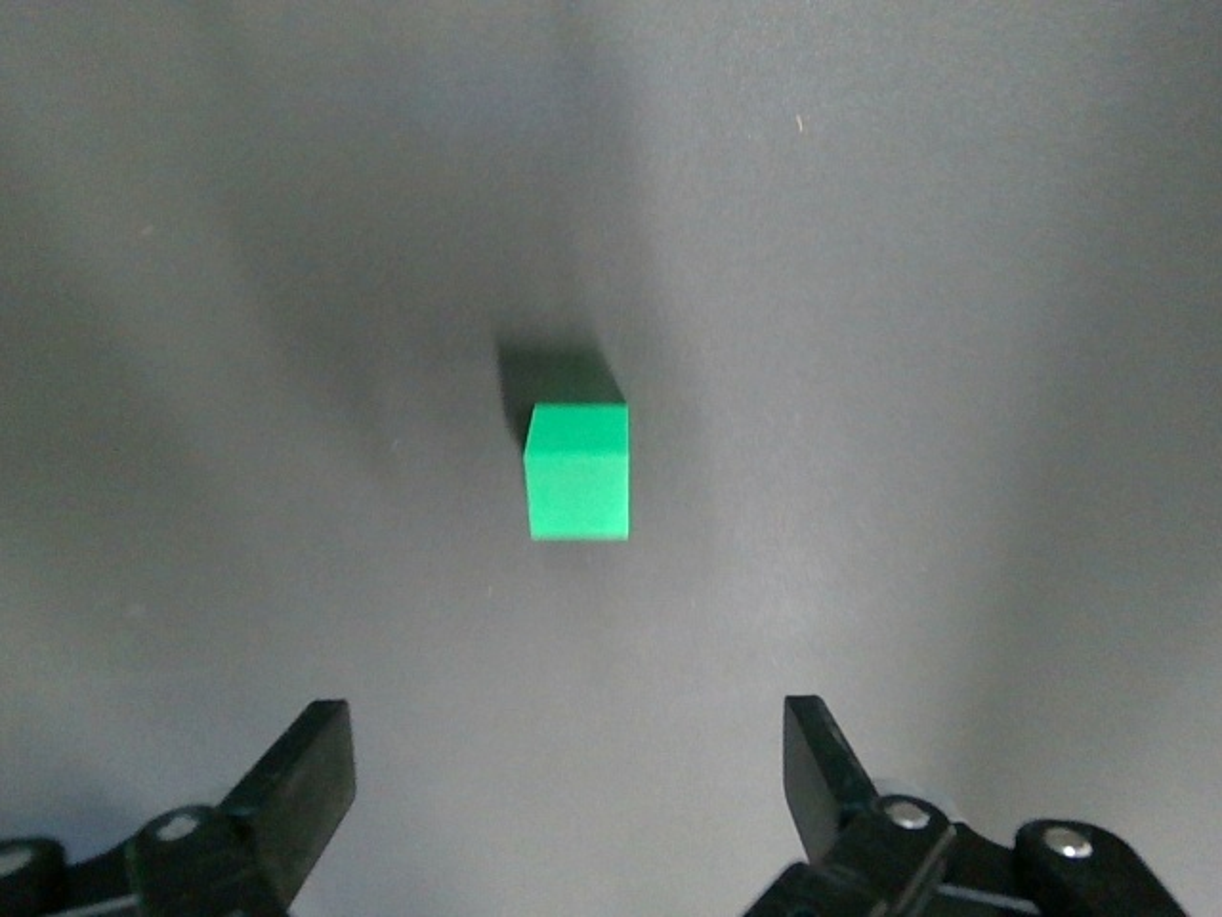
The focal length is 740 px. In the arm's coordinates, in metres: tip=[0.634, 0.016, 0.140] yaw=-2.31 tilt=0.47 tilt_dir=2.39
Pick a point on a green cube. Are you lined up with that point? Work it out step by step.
Green cube: at (577, 469)
Spot straight below the gripper: (586, 482)
Gap right in the image ≈ -0.002 m
Gap up in the image ≈ 0.005 m
Image right, in the arm's axes = (cos(yaw), sin(yaw)) = (cos(-2.31), sin(-2.31)) = (-0.674, -0.739)
Image up, in the arm's axes = (-sin(yaw), cos(yaw)) = (0.739, -0.674)
Move = gap right × image right + gap up × image up = -0.002 × (-0.674, -0.739) + 0.005 × (0.739, -0.674) = (0.005, -0.002) m
Goal = tip + move = (0.634, 0.016) + (0.005, -0.002) = (0.639, 0.014) m
Distance to move = √(0.005² + (-0.002)²) = 0.005 m
Lined up (within 0.02 m)? 0.005 < 0.02, so yes
